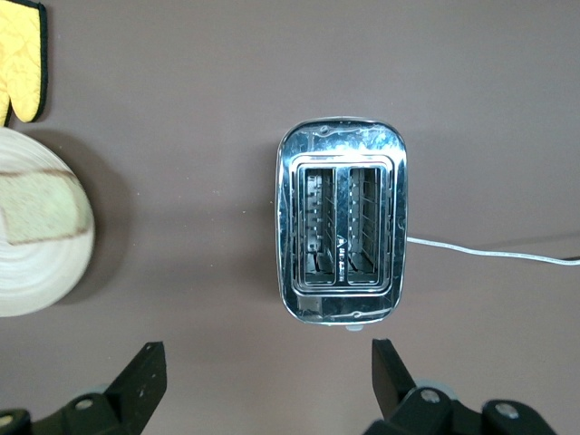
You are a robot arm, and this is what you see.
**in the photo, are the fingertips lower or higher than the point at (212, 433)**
In the photo, the fingertips appear higher than the point at (212, 433).

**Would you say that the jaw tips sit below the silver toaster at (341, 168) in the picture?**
Yes.

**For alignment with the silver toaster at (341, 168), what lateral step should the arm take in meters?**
Lining my fingers up with the silver toaster takes a sideways move of 0.069 metres to the right.

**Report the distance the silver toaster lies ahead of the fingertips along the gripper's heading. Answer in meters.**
Ignoring sideways offset, the silver toaster is ahead of the fingertips along the gripper's pointing direction by 0.247 metres.

